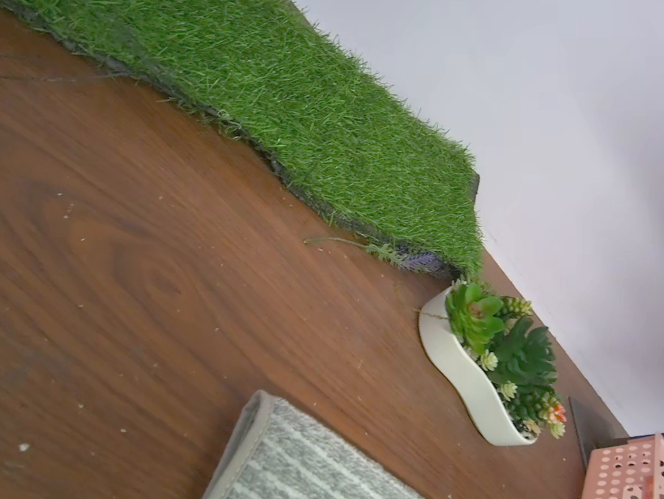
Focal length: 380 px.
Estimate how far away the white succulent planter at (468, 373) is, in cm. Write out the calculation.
True size: about 15.0 cm
Endpoints: (428, 302), (509, 445)
Apparent size = sqrt((509 - 428)^2 + (445 - 302)^2) = 164 px
Depth = focal length * true size / apparent size = 380 * 15.0 / 164 = 34.8 cm
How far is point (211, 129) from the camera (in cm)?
31.4
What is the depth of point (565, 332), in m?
0.63
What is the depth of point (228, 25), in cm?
30.8
